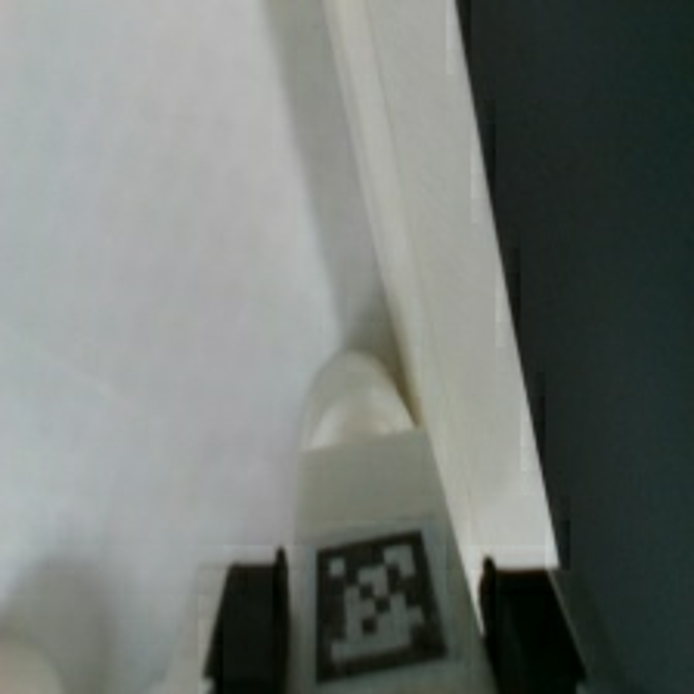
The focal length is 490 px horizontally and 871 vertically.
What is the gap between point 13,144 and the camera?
0.437 feet

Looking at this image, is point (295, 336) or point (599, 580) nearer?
point (295, 336)

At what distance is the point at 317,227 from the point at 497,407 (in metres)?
0.059

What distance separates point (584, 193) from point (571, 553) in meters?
0.069

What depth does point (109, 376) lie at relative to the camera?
14.3 cm

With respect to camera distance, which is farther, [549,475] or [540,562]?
[549,475]

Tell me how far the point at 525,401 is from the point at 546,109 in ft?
0.182

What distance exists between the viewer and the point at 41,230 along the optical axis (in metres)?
0.136

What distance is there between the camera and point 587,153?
15.6 cm

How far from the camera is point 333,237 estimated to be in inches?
5.76

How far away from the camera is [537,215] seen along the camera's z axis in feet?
0.511

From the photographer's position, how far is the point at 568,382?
0.163m

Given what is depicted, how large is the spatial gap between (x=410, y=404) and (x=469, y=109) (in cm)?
4.8

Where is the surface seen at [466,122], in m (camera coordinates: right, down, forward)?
(0.028, -0.031, 0.122)

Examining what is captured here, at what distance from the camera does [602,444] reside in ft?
0.548

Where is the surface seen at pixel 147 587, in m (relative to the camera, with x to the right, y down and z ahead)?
(-0.063, 0.042, 0.151)
